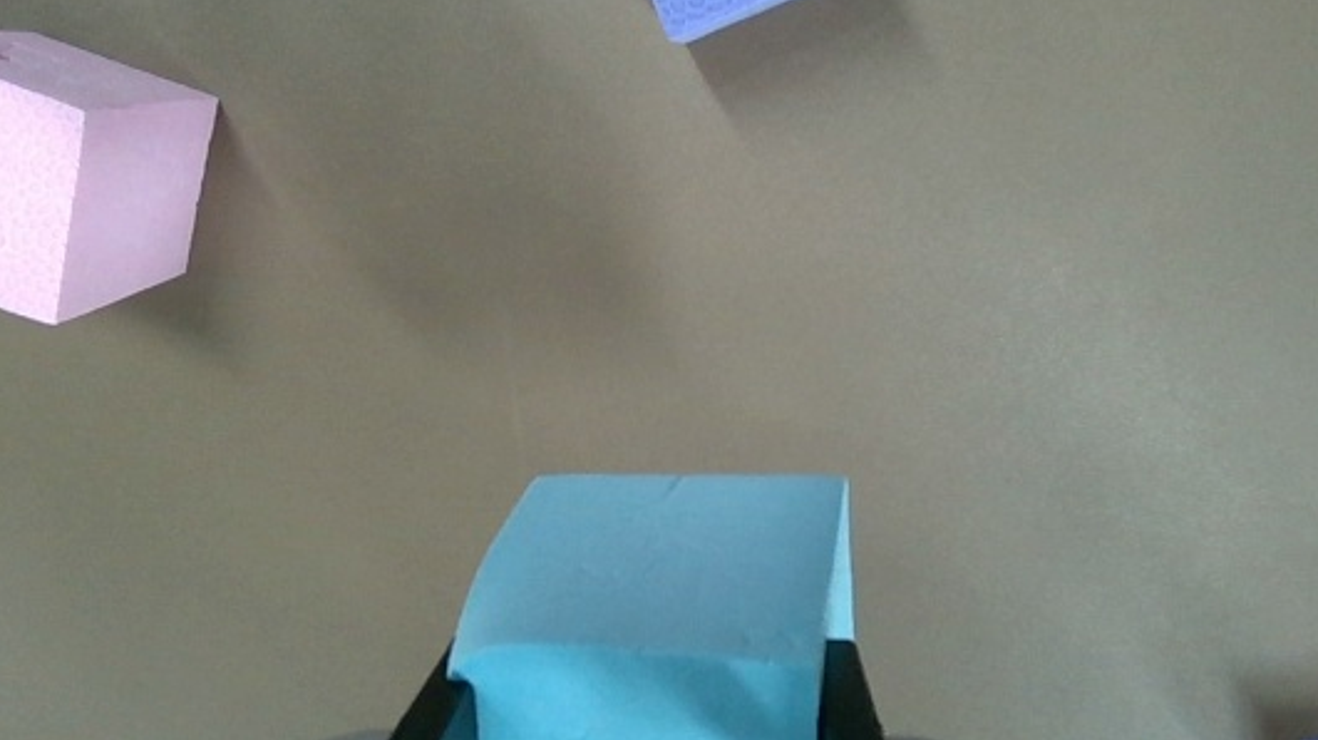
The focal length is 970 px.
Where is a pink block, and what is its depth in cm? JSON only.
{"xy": [55, 160], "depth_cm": 24.3}
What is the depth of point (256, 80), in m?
0.296
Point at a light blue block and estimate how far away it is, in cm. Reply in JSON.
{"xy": [646, 627], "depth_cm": 13.7}
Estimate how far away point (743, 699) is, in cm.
13.1
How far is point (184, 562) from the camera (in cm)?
34.9
